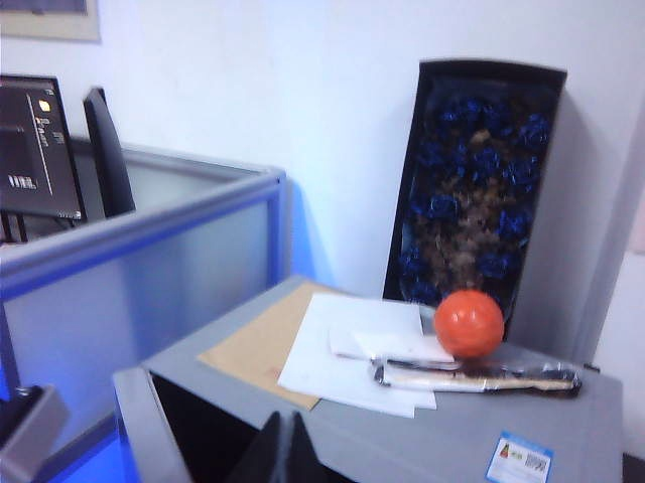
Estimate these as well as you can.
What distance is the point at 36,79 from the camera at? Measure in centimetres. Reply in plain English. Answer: Judging by eye, the point at 36,79 is 109.9 cm from the camera.
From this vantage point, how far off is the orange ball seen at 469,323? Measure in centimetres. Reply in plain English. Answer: The distance between the lens and the orange ball seen at 469,323 is 50.1 cm.
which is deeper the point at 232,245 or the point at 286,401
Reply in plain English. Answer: Between the point at 232,245 and the point at 286,401, the greater distance from the camera belongs to the point at 232,245.
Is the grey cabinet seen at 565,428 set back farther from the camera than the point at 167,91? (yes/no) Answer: No
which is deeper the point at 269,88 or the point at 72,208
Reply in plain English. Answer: When the point at 269,88 and the point at 72,208 are compared by camera distance, the farther is the point at 72,208.
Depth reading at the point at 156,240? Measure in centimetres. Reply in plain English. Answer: The point at 156,240 sits 68.1 cm from the camera.
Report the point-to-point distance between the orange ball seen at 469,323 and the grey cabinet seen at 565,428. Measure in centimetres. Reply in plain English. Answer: Measured in 3D, the distance from the orange ball seen at 469,323 to the grey cabinet seen at 565,428 is 13.0 cm.
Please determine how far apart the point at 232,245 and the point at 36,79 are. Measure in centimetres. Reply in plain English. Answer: Straight-line distance, the point at 232,245 to the point at 36,79: 69.1 cm.
